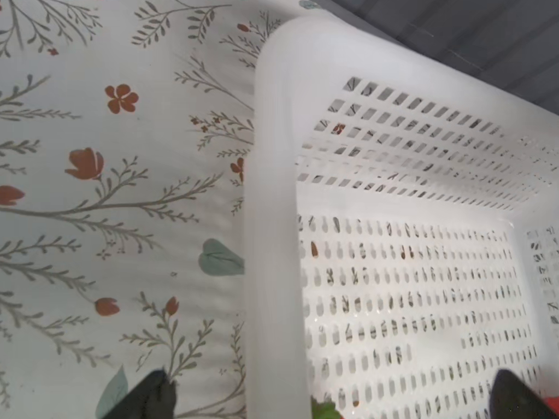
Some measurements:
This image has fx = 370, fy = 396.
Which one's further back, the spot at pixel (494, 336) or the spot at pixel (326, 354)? the spot at pixel (494, 336)
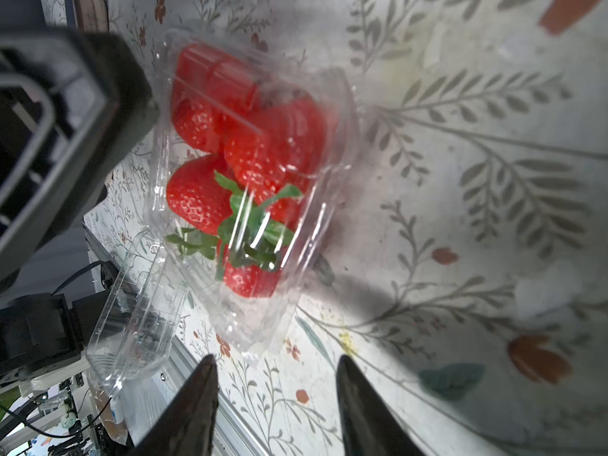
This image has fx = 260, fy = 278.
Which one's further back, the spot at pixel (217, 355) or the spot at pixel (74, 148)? the spot at pixel (217, 355)
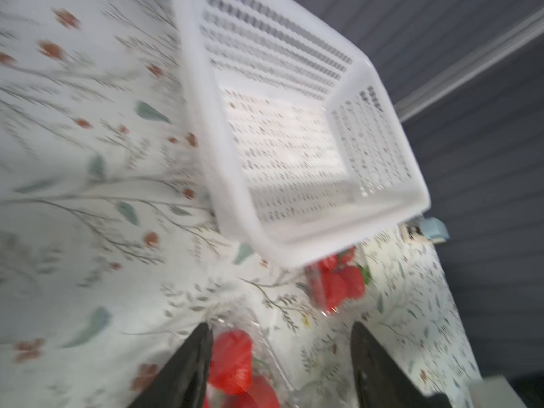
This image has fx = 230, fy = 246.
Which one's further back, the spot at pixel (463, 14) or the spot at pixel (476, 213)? the spot at pixel (476, 213)
